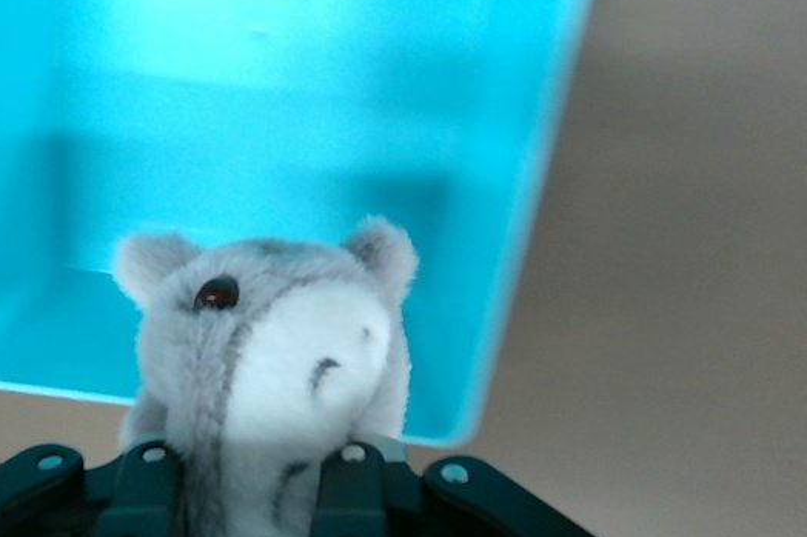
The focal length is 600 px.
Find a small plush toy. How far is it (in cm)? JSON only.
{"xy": [271, 345], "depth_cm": 11.8}
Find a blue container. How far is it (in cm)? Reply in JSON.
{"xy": [219, 36], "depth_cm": 30.6}
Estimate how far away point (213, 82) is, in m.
0.31
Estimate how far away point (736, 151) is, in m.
0.32
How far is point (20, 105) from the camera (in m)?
0.30
